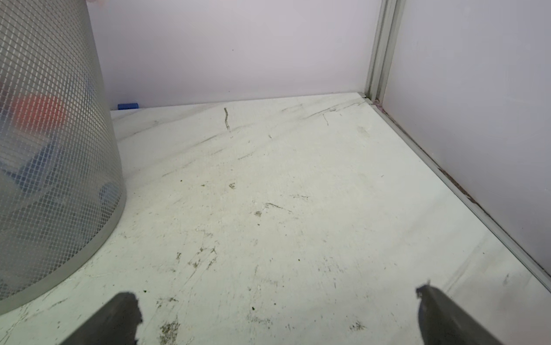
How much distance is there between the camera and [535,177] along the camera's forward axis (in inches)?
13.91

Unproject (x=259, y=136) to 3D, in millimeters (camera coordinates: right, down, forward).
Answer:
(-26, -56, 470)

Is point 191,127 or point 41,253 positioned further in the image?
point 191,127

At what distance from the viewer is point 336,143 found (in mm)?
463

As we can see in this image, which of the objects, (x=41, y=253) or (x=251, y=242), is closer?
(x=41, y=253)

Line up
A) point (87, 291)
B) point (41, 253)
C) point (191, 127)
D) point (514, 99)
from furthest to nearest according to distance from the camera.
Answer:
point (191, 127) > point (514, 99) > point (87, 291) > point (41, 253)

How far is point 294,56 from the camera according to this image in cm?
56.4

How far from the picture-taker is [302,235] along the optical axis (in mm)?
332

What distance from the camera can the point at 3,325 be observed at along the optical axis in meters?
0.253

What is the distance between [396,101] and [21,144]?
58.3cm

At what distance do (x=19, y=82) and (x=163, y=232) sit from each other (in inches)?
7.39

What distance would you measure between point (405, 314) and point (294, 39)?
0.452 m

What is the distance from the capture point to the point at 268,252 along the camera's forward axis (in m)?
0.315

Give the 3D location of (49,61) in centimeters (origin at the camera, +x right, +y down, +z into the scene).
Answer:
(-15.9, -7.3, 19.9)

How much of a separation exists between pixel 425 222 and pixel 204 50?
437 mm

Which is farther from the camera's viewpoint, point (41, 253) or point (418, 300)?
point (418, 300)

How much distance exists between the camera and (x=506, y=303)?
0.934ft

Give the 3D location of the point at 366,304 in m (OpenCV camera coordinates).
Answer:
(0.081, 0.108, 0.280)

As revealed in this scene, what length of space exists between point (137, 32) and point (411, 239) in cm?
50.4

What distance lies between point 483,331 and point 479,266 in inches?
11.31

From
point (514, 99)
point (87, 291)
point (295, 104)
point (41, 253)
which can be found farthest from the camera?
point (295, 104)

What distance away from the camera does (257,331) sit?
26.0 cm

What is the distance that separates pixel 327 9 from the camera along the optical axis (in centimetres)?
52.3
